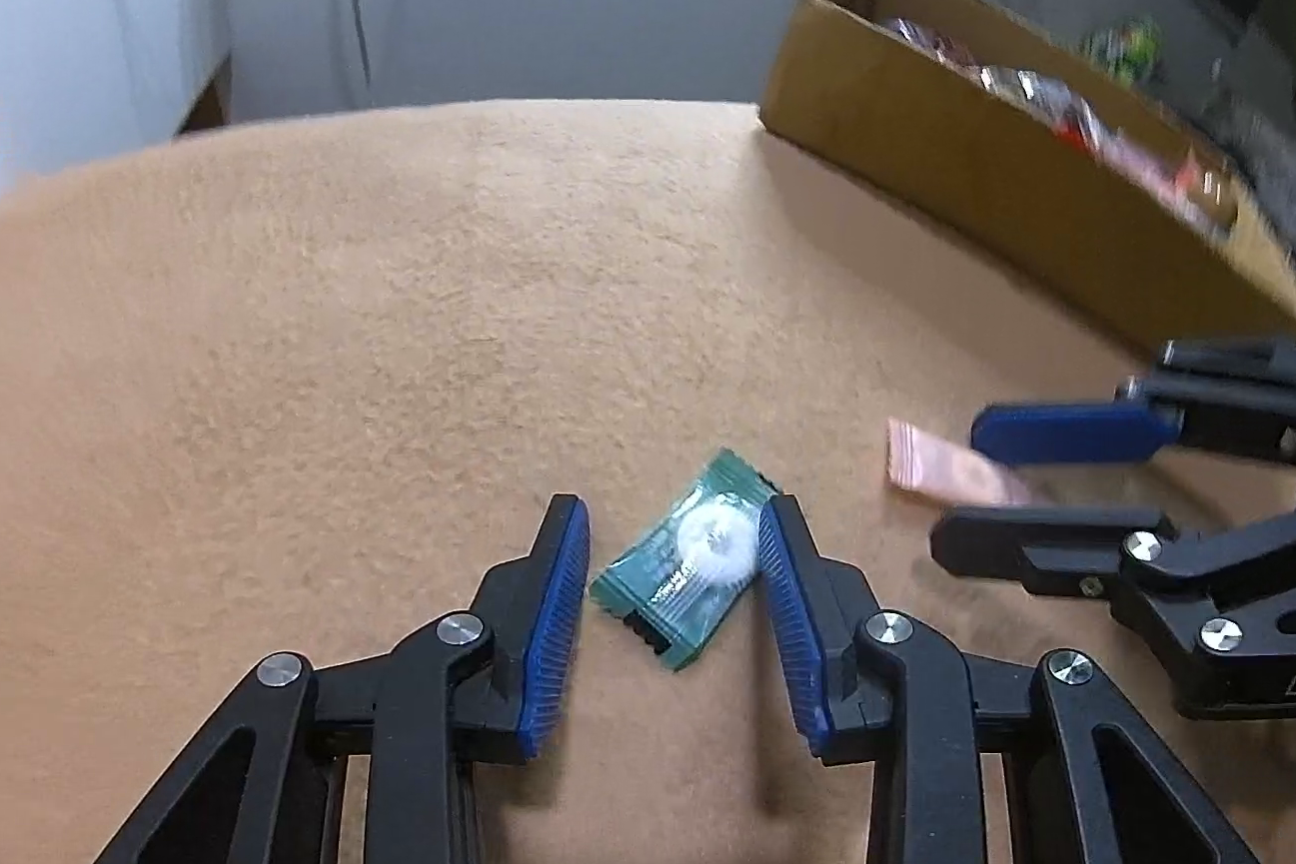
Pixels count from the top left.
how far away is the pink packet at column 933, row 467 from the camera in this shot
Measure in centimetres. 14.9
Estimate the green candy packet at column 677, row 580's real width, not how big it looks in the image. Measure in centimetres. 2.2
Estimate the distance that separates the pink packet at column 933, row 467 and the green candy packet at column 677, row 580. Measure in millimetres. 76
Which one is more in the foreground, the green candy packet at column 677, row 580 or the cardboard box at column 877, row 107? green candy packet
